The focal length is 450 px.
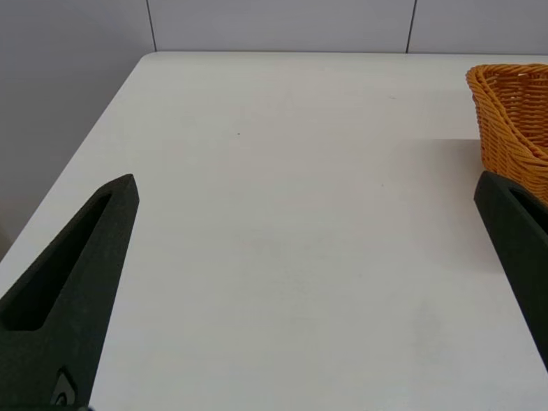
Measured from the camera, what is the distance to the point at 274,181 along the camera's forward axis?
0.444 m

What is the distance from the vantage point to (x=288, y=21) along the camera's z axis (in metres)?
0.652

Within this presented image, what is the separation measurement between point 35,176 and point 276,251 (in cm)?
66.9

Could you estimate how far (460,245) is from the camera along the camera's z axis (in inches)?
15.03

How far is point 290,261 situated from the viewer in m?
0.366

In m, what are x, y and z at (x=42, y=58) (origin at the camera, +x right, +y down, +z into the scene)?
(-0.357, -0.226, 0.695)

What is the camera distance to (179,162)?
1.528ft

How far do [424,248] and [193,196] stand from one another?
213mm

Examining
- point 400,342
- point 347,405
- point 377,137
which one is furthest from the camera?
point 377,137

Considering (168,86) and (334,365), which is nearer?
(334,365)

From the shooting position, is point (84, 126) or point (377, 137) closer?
point (377, 137)

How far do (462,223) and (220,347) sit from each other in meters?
0.241

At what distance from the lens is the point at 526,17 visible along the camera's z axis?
0.646 metres

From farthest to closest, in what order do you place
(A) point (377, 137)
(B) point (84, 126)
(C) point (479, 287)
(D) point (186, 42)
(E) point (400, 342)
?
(B) point (84, 126) > (D) point (186, 42) > (A) point (377, 137) > (C) point (479, 287) > (E) point (400, 342)

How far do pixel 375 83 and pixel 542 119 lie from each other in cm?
21.1

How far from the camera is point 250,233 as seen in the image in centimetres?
39.0

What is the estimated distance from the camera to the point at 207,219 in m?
0.402

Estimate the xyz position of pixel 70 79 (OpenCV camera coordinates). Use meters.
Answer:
(-0.324, -0.201, 0.718)

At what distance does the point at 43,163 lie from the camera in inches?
32.85

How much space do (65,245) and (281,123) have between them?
0.452m

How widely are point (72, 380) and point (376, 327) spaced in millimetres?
272

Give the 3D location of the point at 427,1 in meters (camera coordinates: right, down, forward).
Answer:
(0.218, -0.290, 0.633)

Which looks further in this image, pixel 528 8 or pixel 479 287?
pixel 528 8
